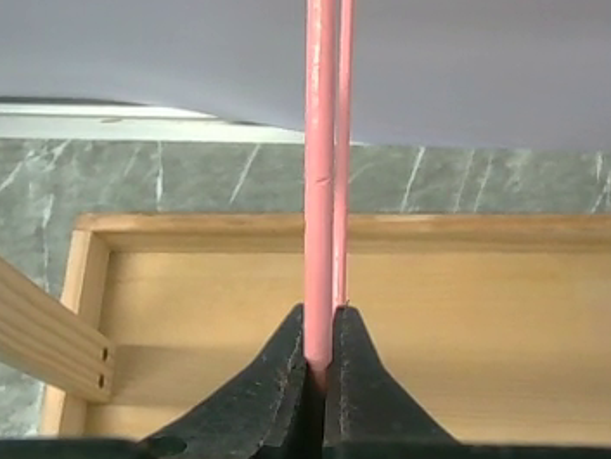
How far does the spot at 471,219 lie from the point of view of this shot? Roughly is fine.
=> approximately 53 cm
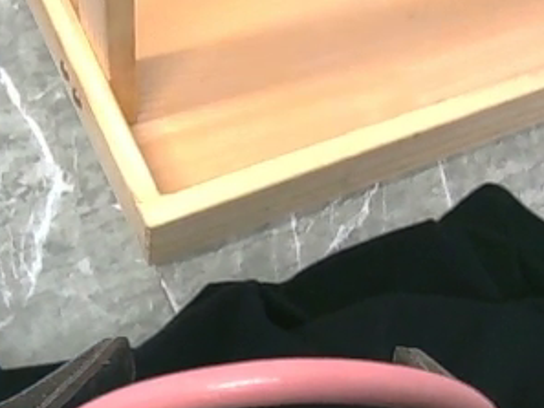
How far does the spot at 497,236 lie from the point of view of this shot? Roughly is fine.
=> approximately 44 cm
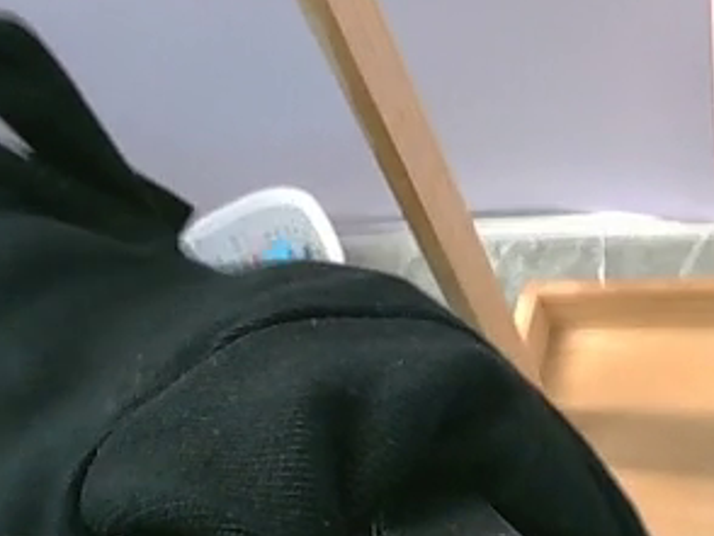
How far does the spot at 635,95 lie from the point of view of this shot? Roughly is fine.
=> approximately 77 cm
